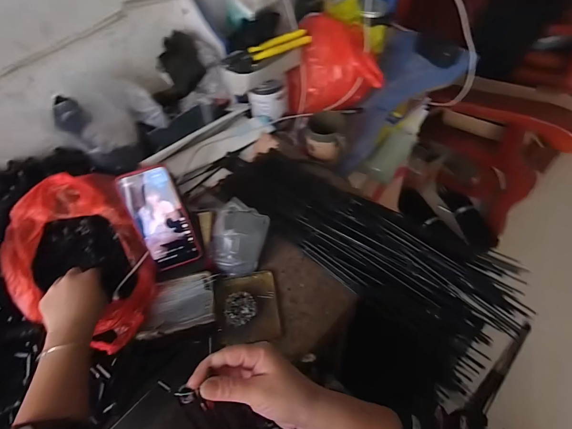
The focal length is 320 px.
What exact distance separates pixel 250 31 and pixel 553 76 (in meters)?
1.496

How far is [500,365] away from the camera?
3.580 feet

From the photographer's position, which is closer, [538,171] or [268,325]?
[268,325]

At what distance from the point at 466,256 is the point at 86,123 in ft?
4.498

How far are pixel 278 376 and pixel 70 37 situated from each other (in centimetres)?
68.4

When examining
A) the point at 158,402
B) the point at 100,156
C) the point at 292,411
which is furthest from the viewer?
the point at 100,156

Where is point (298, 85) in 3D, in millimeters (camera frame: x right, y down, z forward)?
(30, -321, 801)

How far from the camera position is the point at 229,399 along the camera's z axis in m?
0.290

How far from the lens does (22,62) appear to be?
0.567m

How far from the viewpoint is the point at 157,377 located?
48.7 cm

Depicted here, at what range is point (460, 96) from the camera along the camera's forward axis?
3.414 ft

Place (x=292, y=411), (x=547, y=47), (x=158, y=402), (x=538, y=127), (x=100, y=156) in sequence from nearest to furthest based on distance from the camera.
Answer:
(x=292, y=411) → (x=158, y=402) → (x=100, y=156) → (x=538, y=127) → (x=547, y=47)

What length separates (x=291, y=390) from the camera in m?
0.304

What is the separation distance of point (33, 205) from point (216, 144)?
355mm

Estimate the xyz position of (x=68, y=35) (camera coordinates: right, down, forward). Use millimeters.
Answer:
(-399, -328, 591)

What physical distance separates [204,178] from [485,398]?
1.163 m

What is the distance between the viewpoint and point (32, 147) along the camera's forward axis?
0.682 m

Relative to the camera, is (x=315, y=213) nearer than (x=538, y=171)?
Yes

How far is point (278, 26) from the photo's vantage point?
74.0 centimetres

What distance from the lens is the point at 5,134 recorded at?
63.4 centimetres

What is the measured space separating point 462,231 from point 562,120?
56.0cm

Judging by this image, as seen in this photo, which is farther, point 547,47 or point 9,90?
point 547,47

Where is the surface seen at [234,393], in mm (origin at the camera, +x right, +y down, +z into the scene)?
(-46, 162, 291)
